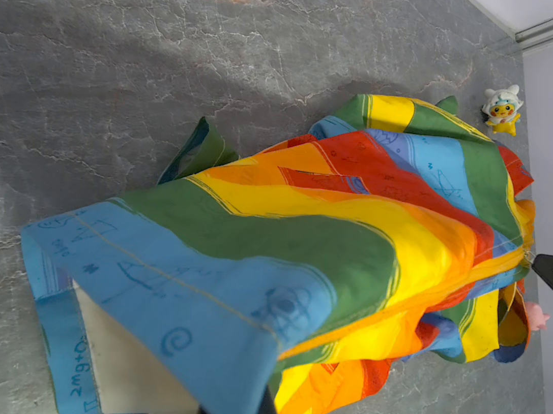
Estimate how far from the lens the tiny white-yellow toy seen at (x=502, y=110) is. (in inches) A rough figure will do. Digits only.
22

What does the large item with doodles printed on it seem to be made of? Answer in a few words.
Woven fabric

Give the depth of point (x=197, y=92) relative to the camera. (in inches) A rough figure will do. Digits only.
11

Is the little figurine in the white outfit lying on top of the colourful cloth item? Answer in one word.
No

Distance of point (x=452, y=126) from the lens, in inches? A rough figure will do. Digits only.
15

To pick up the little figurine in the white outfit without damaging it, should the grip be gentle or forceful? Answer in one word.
Gentle

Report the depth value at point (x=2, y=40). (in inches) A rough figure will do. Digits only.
7

